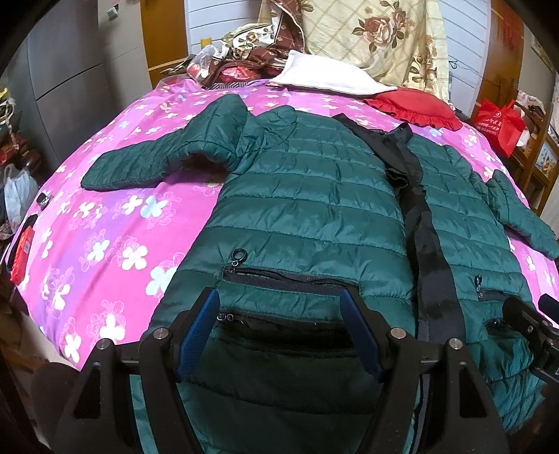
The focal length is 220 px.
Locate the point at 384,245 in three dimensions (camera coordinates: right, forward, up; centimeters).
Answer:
(10.0, 18.7, -1.0)

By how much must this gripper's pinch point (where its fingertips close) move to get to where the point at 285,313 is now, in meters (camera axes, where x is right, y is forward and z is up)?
(0.004, 0.020, -0.023)

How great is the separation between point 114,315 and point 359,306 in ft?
0.747

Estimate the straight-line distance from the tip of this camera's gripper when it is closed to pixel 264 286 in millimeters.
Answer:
37

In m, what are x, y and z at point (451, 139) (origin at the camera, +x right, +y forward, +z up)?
(0.537, 0.464, 0.299)

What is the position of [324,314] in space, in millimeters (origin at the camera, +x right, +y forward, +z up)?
(33, 148, -58)

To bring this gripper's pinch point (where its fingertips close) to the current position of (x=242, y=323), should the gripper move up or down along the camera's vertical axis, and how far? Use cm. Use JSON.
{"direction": "down", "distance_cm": 3.0}

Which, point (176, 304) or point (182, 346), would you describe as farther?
point (176, 304)

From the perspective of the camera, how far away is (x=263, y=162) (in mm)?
264

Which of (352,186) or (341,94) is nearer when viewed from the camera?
(352,186)

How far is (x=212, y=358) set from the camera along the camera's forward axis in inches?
4.90

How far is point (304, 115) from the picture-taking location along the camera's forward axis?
36.5 cm

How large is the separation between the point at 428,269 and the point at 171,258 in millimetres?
264

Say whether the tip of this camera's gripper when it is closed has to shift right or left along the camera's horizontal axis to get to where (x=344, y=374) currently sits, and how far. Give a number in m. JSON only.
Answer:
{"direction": "right", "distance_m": 0.042}

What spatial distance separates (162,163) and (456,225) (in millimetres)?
400

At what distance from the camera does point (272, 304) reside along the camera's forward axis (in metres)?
0.155

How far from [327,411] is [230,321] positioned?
9.3 cm

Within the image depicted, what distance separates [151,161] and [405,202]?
1.230ft

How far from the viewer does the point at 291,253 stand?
0.184 m

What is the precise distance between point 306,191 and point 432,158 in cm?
28.9

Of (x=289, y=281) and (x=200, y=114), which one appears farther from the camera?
(x=200, y=114)

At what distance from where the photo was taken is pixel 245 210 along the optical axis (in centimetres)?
21.3

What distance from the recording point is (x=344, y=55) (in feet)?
2.345

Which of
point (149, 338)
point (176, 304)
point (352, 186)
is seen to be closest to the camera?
point (149, 338)

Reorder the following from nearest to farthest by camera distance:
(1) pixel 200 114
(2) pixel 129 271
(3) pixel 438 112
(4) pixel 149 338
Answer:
(4) pixel 149 338, (2) pixel 129 271, (1) pixel 200 114, (3) pixel 438 112

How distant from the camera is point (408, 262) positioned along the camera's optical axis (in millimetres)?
176

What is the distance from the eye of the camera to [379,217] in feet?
0.692
